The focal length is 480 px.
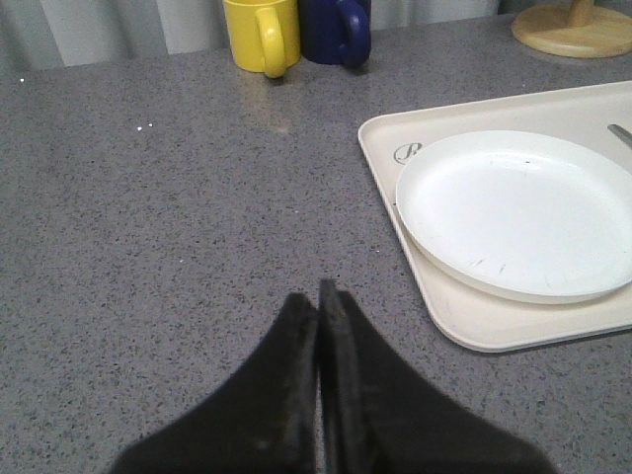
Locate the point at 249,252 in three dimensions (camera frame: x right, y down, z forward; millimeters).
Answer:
(-51, 28, 368)

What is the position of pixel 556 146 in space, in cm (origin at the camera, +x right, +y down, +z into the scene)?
(20.8, -5.9, 42.3)

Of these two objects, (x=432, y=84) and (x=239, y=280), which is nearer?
(x=239, y=280)

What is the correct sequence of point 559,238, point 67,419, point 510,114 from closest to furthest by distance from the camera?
1. point 67,419
2. point 559,238
3. point 510,114

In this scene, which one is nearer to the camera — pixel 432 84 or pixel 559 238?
pixel 559 238

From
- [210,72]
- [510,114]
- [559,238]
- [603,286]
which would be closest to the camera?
[603,286]

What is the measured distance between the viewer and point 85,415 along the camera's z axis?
0.921ft

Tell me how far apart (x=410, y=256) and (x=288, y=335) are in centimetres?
25.5

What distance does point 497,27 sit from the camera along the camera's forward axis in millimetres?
650

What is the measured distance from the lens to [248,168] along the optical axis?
0.45 m

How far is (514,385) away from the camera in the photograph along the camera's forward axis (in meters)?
0.28

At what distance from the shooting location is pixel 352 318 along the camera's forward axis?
0.10 metres

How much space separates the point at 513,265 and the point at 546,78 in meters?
0.30

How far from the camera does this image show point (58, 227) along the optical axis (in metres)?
0.40

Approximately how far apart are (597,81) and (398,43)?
0.776 feet

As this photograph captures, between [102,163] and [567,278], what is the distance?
1.344 feet

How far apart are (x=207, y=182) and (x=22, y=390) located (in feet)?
0.69

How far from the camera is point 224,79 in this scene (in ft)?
1.91

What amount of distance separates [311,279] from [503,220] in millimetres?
155

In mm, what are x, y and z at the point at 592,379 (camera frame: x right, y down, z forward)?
(158, 94, 280)

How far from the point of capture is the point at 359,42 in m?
0.54

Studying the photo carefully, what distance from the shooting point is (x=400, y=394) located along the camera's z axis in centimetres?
7.3

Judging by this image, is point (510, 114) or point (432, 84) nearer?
point (510, 114)
